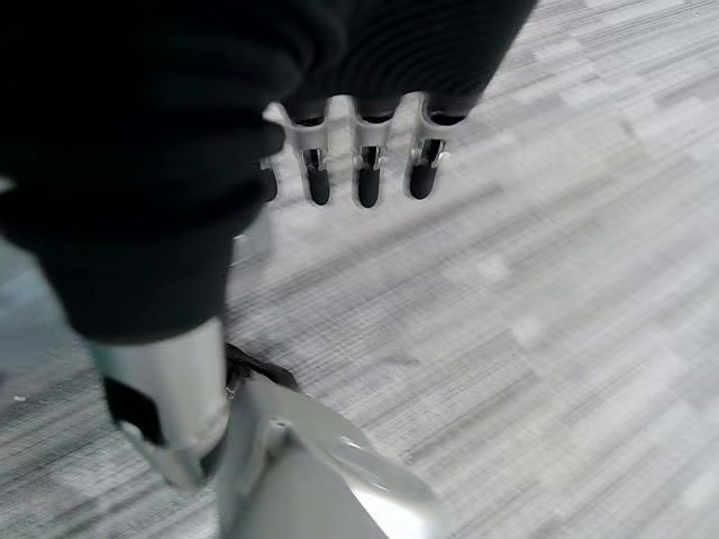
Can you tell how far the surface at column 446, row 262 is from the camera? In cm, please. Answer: 55.6 centimetres
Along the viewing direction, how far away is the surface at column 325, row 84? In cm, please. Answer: 7.6 centimetres
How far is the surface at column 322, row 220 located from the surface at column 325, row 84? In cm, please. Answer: 45.7 centimetres
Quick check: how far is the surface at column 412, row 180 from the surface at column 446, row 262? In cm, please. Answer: 42.4 centimetres
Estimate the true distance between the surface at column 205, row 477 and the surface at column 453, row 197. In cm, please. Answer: 56.4 centimetres
